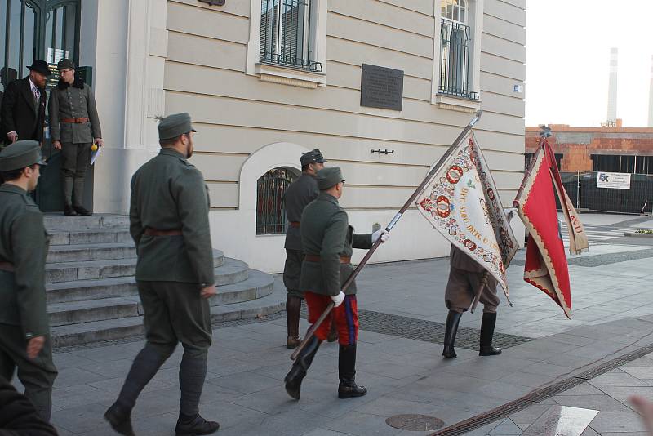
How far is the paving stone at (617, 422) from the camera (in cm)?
525.8
